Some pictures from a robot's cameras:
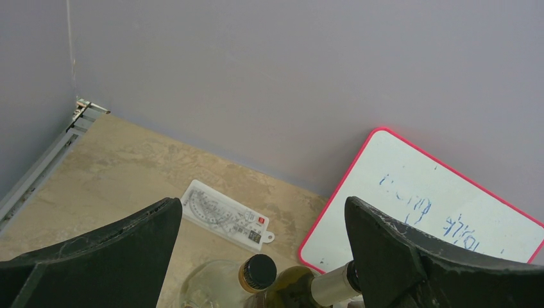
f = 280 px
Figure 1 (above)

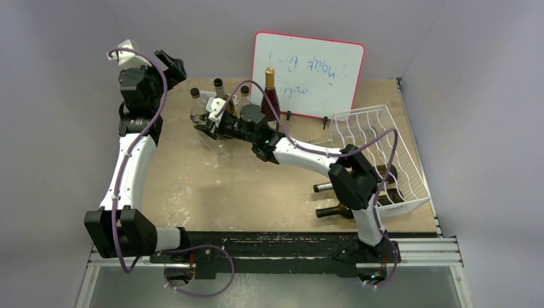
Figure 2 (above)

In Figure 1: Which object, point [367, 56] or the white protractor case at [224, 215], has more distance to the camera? white protractor case at [224, 215]
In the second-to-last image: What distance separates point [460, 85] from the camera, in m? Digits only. 0.431
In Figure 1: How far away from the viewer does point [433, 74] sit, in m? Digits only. 0.424
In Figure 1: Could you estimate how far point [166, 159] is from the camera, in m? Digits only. 0.545
